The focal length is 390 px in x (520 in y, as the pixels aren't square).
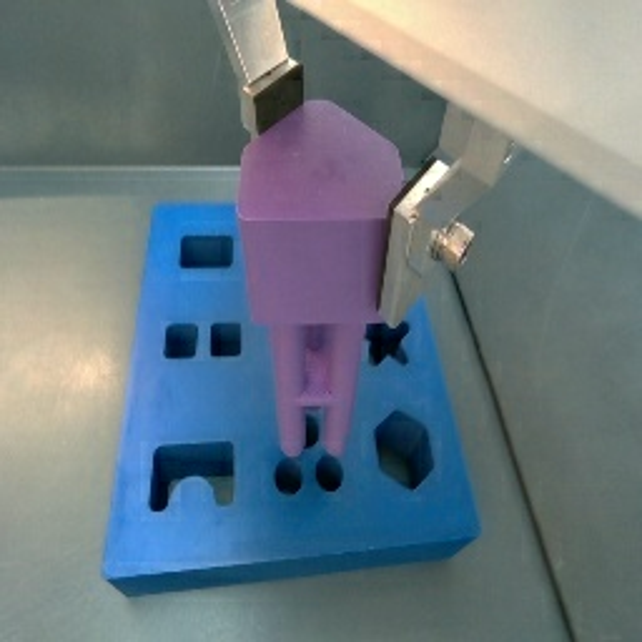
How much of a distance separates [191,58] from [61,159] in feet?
0.555

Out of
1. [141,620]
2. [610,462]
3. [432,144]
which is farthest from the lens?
[432,144]

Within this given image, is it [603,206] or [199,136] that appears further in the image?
[199,136]

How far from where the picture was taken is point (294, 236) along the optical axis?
0.125 m

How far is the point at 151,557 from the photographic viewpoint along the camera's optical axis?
22.2cm

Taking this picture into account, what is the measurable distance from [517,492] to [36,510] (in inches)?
14.32

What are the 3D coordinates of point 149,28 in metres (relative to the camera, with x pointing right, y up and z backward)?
(-0.156, 0.208, -0.367)

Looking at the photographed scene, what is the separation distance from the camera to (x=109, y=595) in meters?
0.253

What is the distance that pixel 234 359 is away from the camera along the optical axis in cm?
28.5

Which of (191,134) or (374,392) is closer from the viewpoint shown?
(374,392)

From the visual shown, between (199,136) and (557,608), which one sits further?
(199,136)

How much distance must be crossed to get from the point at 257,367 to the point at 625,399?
263mm

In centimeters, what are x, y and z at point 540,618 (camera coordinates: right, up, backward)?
(16.2, -16.0, -27.7)

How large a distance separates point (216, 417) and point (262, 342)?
0.055 meters

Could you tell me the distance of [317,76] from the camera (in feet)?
1.361

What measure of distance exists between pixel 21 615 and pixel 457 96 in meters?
0.320

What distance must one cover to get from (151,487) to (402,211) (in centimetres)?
20.7

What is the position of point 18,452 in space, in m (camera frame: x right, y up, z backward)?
(-0.219, -0.073, -0.287)

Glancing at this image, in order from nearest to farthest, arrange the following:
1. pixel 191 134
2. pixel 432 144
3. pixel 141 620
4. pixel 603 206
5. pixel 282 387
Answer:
pixel 282 387
pixel 141 620
pixel 603 206
pixel 191 134
pixel 432 144

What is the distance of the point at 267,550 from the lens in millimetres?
230

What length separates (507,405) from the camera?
341mm

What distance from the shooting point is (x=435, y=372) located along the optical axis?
299 mm

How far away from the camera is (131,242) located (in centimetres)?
38.9
